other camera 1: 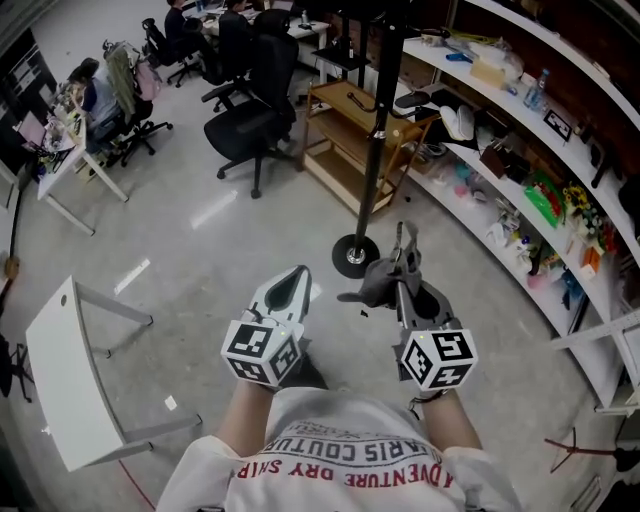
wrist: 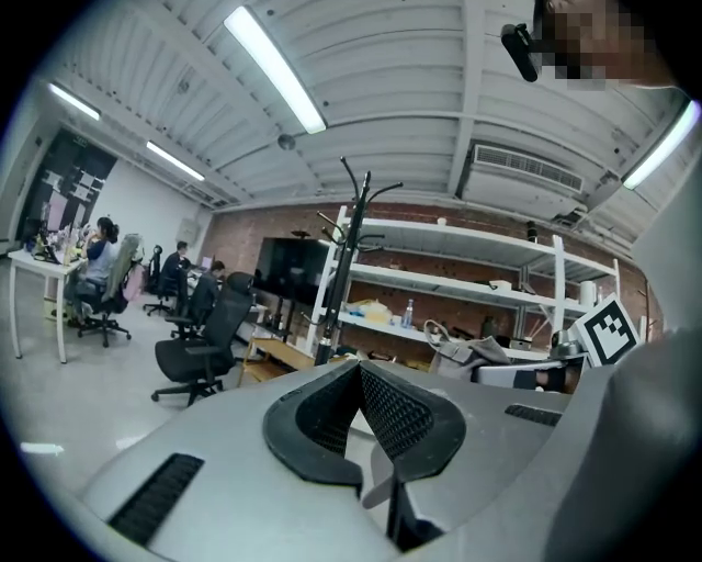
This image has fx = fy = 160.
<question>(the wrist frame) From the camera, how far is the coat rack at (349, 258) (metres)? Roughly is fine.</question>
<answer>0.6</answer>
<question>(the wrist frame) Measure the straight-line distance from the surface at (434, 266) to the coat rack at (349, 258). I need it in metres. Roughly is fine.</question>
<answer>1.4</answer>
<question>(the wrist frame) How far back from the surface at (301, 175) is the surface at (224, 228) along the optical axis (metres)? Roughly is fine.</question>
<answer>1.1</answer>
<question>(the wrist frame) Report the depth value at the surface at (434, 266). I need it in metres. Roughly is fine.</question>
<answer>1.8</answer>
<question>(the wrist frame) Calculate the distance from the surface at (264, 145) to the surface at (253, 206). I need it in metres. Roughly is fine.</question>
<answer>1.5</answer>
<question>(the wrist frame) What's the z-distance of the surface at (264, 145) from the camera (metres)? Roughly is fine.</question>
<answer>1.8</answer>
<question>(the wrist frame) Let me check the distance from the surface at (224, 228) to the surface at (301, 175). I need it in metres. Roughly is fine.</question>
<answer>2.5</answer>
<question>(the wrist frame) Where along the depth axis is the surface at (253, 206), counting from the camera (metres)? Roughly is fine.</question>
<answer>2.9</answer>
